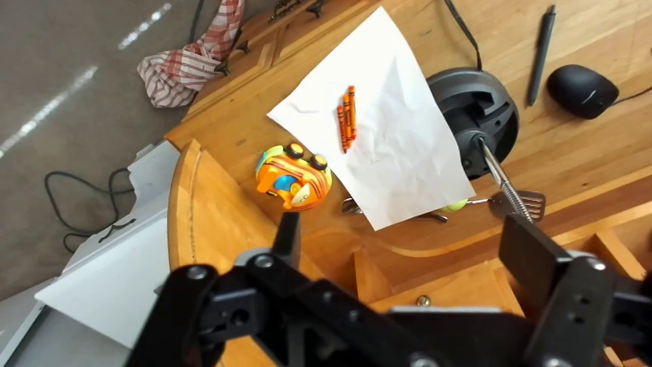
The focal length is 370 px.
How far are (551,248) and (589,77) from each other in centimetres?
50.6

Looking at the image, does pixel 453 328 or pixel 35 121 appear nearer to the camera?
pixel 453 328

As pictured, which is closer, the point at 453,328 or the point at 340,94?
the point at 453,328

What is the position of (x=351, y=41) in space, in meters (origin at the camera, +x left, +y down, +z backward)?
(-0.030, -0.190, -0.496)

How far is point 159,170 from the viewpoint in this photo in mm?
1261

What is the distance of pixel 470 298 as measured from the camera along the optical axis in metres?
0.510

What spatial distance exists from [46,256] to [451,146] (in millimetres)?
1966

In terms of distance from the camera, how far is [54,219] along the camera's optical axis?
1601mm

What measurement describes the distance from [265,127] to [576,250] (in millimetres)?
478

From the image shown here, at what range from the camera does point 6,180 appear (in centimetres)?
147.9

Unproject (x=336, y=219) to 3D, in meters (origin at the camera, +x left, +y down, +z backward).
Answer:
(-0.014, 0.064, -0.684)

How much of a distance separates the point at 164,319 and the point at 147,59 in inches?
51.83

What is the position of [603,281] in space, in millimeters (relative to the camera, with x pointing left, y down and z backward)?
(-76, 27, -104)

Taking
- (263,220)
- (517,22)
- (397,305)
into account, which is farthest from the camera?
(263,220)

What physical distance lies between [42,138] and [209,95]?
117.2cm

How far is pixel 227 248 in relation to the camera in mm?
532

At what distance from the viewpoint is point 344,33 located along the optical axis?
498 millimetres

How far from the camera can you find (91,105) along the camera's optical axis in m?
1.310

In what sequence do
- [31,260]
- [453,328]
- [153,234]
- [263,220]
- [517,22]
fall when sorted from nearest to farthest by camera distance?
[453,328], [517,22], [263,220], [153,234], [31,260]

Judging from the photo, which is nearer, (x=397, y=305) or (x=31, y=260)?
(x=397, y=305)

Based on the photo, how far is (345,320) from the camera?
0.083 meters

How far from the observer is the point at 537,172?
25.04 inches

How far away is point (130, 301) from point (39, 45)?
0.883m
